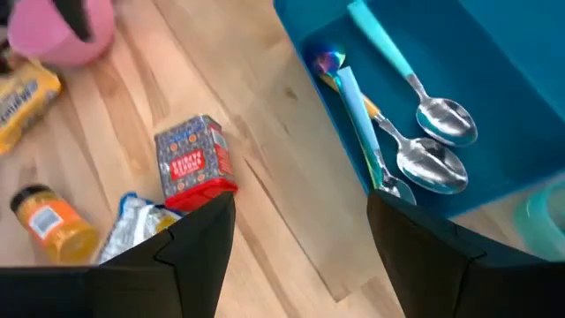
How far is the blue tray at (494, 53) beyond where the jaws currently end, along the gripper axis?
19.0 cm more.

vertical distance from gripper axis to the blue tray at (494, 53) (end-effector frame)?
Looks like 5.3 cm up.

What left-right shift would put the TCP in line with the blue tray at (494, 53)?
For the blue tray at (494, 53): 18.9 cm to the right.

